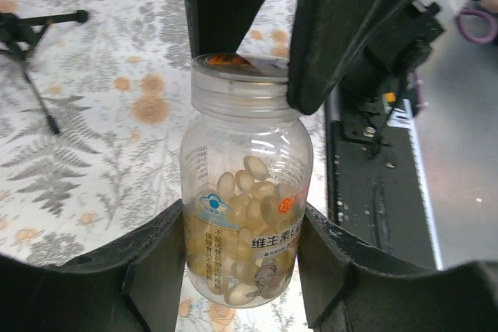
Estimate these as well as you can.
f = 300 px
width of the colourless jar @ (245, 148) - 4.6 cm
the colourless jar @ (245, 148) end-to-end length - 9.6 cm
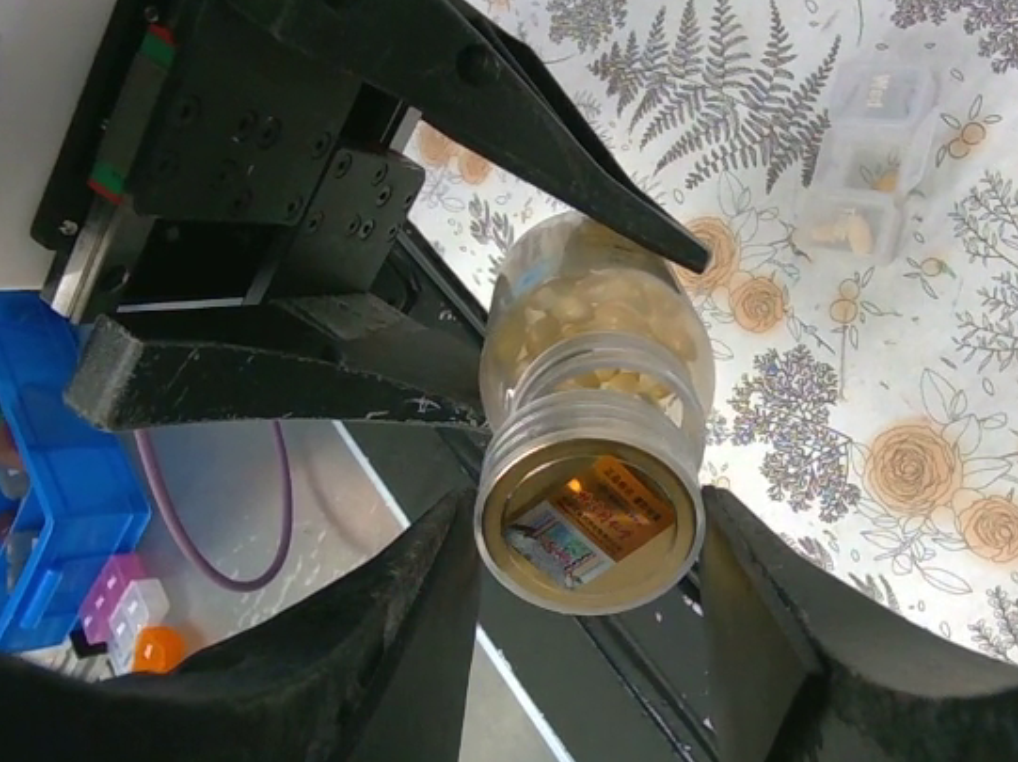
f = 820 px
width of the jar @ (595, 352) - 4.8 cm
